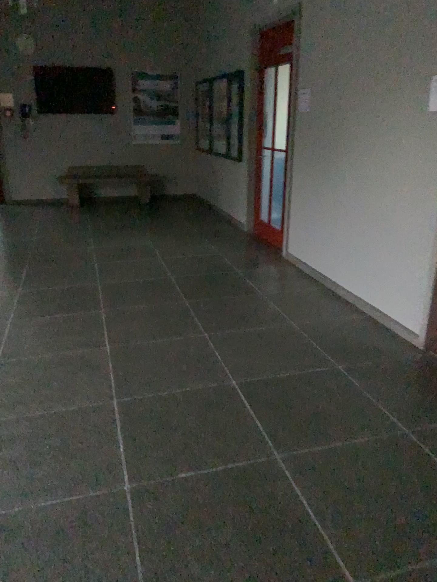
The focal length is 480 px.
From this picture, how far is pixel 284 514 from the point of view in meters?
1.91

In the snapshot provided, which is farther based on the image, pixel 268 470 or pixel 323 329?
pixel 323 329

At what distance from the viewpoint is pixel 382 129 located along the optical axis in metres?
3.48

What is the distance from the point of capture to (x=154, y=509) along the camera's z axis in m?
1.93

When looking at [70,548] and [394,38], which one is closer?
[70,548]

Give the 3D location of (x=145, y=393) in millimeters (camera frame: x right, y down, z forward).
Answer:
(-410, 578, 2732)

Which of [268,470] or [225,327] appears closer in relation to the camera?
[268,470]

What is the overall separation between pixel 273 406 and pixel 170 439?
589 mm

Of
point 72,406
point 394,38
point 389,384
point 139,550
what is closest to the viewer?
point 139,550

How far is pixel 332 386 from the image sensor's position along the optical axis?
2.78m

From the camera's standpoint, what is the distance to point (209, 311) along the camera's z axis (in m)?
3.84

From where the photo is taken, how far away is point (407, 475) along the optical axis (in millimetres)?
2108

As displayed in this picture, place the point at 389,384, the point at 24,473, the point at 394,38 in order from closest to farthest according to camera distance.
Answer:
the point at 24,473 → the point at 389,384 → the point at 394,38

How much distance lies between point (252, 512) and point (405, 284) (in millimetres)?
2092

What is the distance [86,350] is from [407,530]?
2.17m

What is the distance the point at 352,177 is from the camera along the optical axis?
3.92m

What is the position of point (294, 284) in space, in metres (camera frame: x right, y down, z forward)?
(0.69, -0.06, 4.43)

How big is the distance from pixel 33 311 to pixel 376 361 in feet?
8.54

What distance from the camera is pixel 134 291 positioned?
4269mm

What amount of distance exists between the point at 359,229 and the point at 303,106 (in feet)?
5.26

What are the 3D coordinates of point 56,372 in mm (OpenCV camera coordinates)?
(-983, 499, 2946)

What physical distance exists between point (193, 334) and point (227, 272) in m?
1.39

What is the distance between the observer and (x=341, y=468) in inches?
84.6
